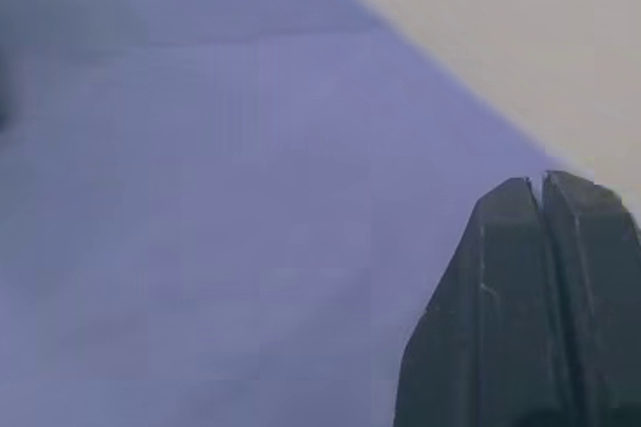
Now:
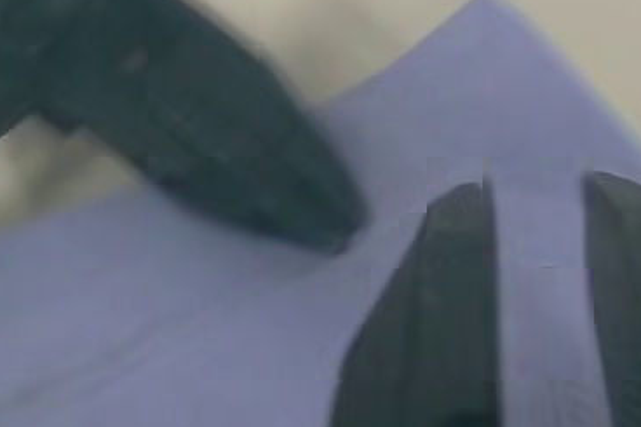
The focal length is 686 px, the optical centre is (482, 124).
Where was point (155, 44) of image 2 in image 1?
out of view
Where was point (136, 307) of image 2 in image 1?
out of view
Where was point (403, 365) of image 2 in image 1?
on the gripper
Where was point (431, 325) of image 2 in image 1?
on the gripper
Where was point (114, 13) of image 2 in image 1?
out of view
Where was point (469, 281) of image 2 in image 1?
on the gripper
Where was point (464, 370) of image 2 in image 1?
on the gripper
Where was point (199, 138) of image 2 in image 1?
out of view
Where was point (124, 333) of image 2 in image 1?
out of view
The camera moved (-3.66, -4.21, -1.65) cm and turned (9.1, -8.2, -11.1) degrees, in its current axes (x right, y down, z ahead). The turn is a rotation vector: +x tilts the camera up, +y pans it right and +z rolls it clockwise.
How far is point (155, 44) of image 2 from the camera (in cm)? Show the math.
In image 1: out of view, so can't triangulate
Depth ≈ 13.7 cm
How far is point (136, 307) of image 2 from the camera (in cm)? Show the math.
In image 1: out of view, so can't triangulate
Depth ≈ 13.2 cm
